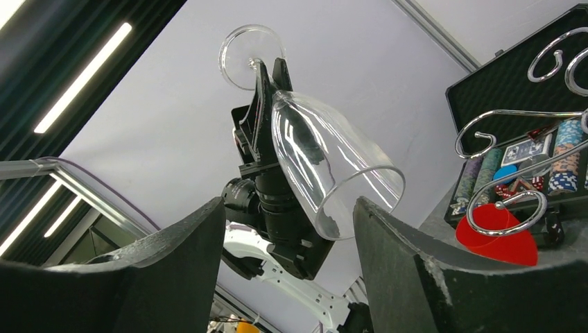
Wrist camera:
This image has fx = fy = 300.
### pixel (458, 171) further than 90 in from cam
no

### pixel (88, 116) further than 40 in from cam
yes

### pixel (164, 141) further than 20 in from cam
yes

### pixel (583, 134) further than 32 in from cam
no

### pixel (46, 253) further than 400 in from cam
no

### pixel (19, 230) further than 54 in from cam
yes

